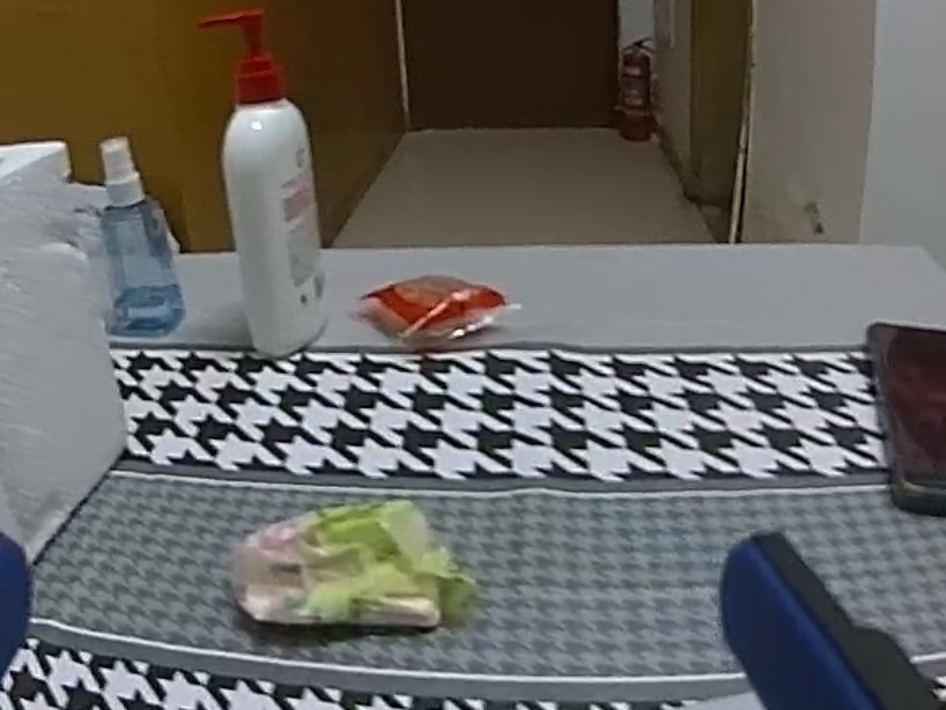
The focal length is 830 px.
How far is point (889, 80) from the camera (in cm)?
114.3
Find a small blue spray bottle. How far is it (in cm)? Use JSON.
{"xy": [137, 257], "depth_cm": 52.3}
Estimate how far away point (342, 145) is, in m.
2.881
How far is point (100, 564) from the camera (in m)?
0.333
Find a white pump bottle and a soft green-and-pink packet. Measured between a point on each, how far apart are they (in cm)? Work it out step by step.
White pump bottle: pixel (272, 230), depth: about 46.1 cm
Soft green-and-pink packet: pixel (352, 568), depth: about 29.3 cm
Offset across the image: about 14.5 cm
Depth offset = 46.1 - 29.3 = 16.8 cm
Total distance = sqrt(offset across the image^2 + depth offset^2) = sqrt(14.5^2 + 16.8^2) = 22.2 cm
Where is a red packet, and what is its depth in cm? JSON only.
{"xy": [437, 311], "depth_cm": 47.8}
